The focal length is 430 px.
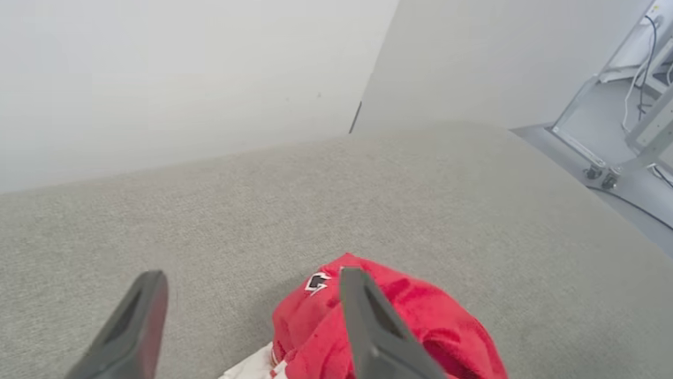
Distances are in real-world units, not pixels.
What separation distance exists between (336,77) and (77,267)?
1.788 feet

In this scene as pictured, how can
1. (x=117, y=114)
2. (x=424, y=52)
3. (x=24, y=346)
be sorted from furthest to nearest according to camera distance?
(x=424, y=52), (x=117, y=114), (x=24, y=346)

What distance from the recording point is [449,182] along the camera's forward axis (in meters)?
0.55

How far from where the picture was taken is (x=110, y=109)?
522 mm

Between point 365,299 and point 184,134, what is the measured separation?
593 millimetres

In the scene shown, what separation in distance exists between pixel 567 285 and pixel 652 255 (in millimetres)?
183

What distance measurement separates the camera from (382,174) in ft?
1.70

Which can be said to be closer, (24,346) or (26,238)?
(24,346)

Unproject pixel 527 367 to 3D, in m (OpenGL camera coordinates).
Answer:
(0.159, -0.150, -0.386)

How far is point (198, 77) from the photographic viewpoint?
0.58 m

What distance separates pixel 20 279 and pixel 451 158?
498 millimetres

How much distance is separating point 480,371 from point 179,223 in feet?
0.86

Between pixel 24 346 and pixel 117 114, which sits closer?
pixel 24 346

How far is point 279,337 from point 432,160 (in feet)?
1.18

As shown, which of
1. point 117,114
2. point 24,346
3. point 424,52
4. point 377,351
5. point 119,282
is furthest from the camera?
point 424,52

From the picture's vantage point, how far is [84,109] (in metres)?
0.50

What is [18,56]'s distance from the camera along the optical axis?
0.41 metres

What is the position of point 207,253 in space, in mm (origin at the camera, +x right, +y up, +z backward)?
(-110, -55, -358)

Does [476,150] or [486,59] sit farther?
[486,59]

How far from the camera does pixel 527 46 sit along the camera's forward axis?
3.854ft

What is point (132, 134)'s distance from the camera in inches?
22.38

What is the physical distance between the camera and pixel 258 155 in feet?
1.59

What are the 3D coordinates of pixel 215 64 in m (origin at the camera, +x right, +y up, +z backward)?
(-0.166, 0.172, -0.581)
